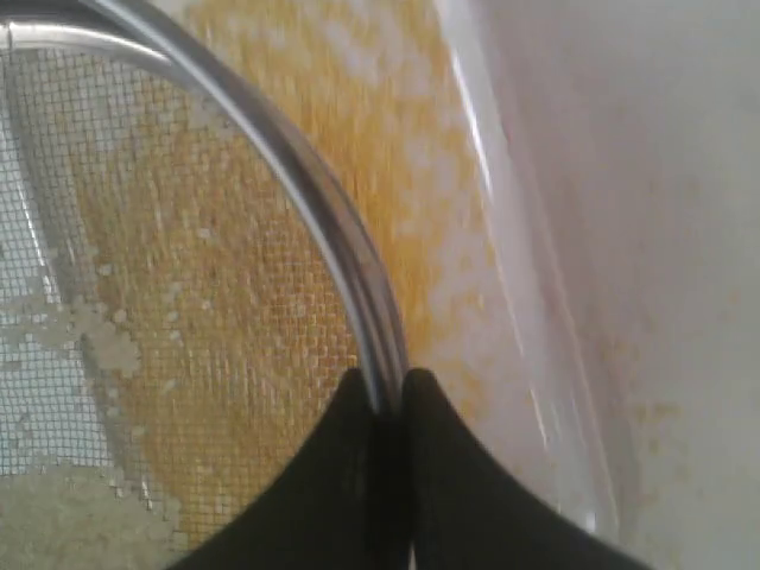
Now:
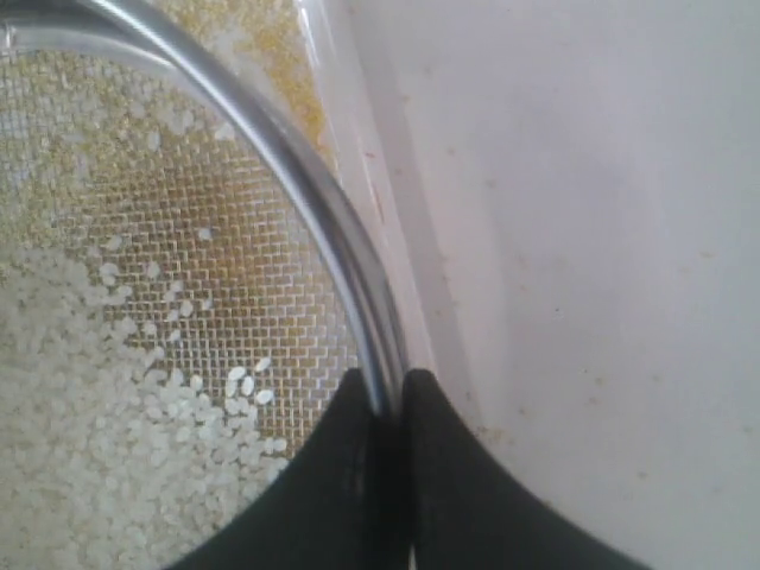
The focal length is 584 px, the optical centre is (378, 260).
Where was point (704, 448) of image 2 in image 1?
out of view
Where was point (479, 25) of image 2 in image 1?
out of view
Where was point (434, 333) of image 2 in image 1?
[562, 257]
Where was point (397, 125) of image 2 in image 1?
[532, 48]
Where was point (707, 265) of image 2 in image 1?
out of view
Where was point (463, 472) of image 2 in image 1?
on the gripper
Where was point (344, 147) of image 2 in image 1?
[479, 73]
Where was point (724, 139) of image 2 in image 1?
out of view
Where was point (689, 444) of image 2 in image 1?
out of view
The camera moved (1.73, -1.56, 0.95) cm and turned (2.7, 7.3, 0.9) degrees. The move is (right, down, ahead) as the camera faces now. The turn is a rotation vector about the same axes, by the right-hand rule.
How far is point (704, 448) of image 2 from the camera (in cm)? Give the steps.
Same point in image 1: out of view, so can't triangulate
Depth by eye ≈ 17.4 cm
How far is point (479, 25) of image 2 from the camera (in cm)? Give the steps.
Same point in image 1: out of view, so can't triangulate
Depth by eye ≈ 17.2 cm
